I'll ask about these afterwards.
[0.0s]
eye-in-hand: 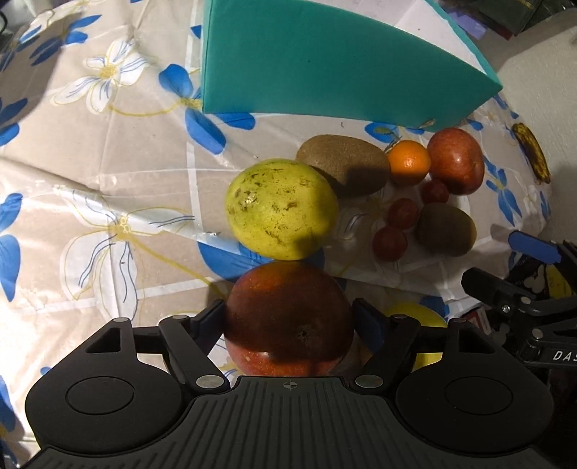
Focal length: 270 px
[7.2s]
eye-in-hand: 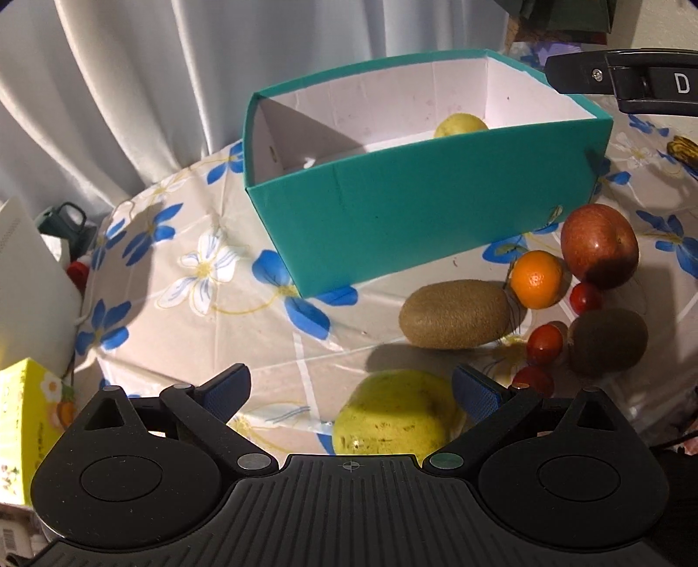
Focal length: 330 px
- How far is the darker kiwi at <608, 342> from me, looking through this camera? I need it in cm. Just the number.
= 15.6
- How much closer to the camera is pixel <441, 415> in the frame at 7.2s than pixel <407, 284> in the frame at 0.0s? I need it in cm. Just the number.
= 6.5
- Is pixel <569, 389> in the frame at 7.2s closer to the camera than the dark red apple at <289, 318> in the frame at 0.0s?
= no
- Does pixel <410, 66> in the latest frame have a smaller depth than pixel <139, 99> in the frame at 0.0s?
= no
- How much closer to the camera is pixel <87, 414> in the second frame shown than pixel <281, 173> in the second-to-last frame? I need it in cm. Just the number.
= 6.3
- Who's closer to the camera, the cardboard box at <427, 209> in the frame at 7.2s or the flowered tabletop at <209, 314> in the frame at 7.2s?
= cardboard box
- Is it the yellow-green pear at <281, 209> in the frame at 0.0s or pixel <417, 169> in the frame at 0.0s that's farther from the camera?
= pixel <417, 169> in the frame at 0.0s
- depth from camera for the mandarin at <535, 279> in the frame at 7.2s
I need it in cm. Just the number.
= 19.0
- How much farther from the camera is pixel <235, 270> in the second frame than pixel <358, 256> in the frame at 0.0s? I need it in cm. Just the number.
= 8.8
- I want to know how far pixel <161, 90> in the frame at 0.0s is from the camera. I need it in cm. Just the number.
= 18.2
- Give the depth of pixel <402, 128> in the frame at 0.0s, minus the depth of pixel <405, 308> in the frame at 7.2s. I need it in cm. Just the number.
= 5.2
